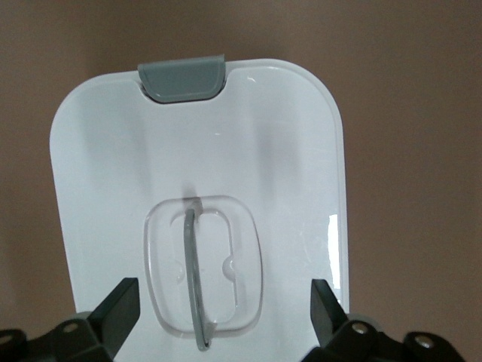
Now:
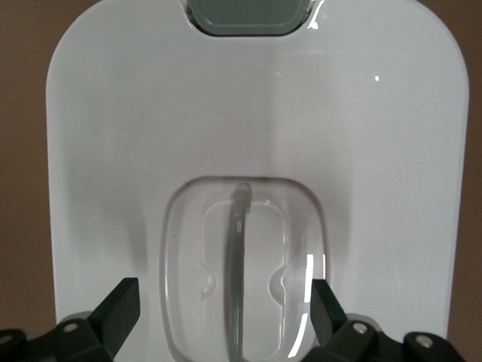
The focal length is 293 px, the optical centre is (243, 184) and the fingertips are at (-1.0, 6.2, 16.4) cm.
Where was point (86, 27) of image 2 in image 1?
[74, 103]
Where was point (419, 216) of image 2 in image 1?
[317, 214]
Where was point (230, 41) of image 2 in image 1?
[173, 106]
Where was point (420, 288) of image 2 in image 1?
[324, 261]
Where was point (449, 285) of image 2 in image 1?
[344, 257]
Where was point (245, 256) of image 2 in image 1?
[198, 252]
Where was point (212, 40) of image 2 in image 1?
[161, 106]
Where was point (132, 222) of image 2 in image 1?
[122, 235]
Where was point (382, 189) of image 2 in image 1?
[290, 198]
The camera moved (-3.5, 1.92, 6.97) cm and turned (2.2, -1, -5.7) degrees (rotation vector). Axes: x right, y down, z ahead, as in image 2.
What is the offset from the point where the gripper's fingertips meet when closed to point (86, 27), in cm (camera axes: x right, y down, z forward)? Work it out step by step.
In image 1: (74, 103)
Lens distortion: small
With the camera's turn undone = (74, 103) rotated by (-2.2, 1, 5.7) degrees = (91, 100)
Shift in y = 100 - 27 = 73 px
Pixels from centre = 100 - 184 = -84 px
Depth = (focal length × move down - pixels from centre × move ahead) / shift = (293 × 1.92 - (-84) × 6.97) / 73 = (562.56 - (-585.48)) / 73 = 1148.04 / 73 = 15.7 cm
Right of the camera = (x - centre x) × depth / focal length = (86 - 243) × 15.7 / 293 = -8.4 cm
Down from the camera = (y - centre y) × depth / focal length = (27 - 184) × 15.7 / 293 = -8.4 cm
From the fingertips = (right, down, depth) - fingertips = (-8.4, -8.4, 15.7) - (-1.0, 6.2, 16.4) = (-7.4, -14.6, -0.7) cm
Between the fingers? no
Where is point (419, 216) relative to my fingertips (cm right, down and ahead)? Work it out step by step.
In image 1: (317, 214)
Lens distortion: small
With the camera's turn undone = (317, 214) rotated by (-2.2, 1, 5.7) degrees = (319, 233)
Shift in x = 319 - 419 = -100 px
Pixels from centre = 319 - 243 = 76 px
Depth = (focal length × move right - pixels from centre × move ahead) / shift = (293 × (-3.5) - 76 × 6.97) / (-100) = (-1025.5 - 529.72) / (-100) = -1555.22 / (-100) = 15.6 cm
Right of the camera ≈ 9.5 cm
Down from the camera ≈ 1.8 cm
From the fingertips = (right, down, depth) - fingertips = (9.5, 1.8, 15.6) - (-1.0, 6.2, 16.4) = (10.5, -4.4, -0.8) cm
Between the fingers? no
